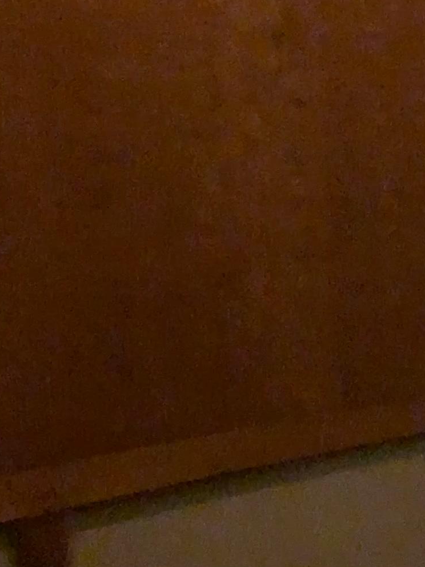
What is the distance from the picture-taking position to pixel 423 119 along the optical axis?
2.61 meters

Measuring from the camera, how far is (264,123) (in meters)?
2.30

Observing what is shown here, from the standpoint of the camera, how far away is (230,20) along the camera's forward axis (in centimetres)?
224

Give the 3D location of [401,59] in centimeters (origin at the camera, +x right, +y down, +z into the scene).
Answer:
(54, -63, 256)

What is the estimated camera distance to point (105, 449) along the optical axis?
6.74ft

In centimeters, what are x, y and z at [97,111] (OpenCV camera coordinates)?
(-26, -39, 204)

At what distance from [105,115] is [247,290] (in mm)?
557

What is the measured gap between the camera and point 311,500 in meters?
2.41

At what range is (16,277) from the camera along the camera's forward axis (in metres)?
1.93

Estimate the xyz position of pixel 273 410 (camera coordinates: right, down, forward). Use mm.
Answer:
(154, 322, 2310)

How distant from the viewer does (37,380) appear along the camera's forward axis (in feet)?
6.41

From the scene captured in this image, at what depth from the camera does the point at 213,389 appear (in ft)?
7.24

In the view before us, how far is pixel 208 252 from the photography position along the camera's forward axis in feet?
7.23
